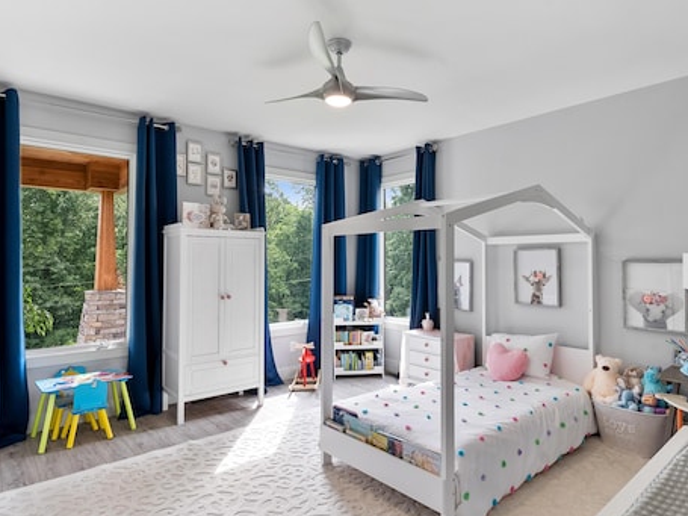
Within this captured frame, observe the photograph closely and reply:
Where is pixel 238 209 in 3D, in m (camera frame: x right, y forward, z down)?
(-1.14, 4.91, -0.52)

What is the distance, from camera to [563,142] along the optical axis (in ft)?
12.6

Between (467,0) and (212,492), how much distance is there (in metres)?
3.18

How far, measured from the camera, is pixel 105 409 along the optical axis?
3722mm

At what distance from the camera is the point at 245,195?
4.83 meters

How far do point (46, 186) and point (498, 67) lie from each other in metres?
4.00

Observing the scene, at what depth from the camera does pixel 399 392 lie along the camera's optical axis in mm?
3203

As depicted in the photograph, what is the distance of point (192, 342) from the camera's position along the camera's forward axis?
13.2 ft

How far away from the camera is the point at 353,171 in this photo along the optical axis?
5888 millimetres

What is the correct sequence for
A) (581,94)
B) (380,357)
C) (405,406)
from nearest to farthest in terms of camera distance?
(405,406) < (581,94) < (380,357)

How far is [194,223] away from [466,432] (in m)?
3.04

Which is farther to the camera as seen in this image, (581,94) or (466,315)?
(466,315)

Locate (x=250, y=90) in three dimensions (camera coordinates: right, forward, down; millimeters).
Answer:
(-734, 3605, -1328)

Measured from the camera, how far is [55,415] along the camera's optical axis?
372 centimetres

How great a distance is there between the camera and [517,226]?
4156 mm

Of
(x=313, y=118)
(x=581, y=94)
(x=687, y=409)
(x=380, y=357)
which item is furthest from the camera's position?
(x=380, y=357)

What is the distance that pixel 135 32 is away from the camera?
2.75m

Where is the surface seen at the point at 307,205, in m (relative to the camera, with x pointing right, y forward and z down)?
(-0.45, 5.63, -0.66)

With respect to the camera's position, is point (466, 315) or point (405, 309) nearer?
point (466, 315)

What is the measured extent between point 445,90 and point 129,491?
3.57m

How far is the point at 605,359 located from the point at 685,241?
41.2 inches

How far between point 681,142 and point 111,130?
4.69 meters
